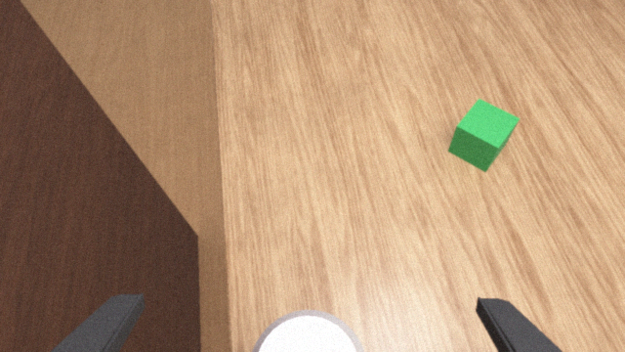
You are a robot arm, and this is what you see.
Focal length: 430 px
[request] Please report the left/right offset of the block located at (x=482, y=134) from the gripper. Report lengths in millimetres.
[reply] right 141
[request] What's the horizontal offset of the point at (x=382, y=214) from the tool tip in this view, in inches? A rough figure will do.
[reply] right 2
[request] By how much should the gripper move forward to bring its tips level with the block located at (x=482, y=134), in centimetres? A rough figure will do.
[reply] 26
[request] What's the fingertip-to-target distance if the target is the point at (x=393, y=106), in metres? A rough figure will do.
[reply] 0.35
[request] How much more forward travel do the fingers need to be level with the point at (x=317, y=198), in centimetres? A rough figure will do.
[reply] 26
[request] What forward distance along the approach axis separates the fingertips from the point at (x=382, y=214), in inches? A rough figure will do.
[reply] 10
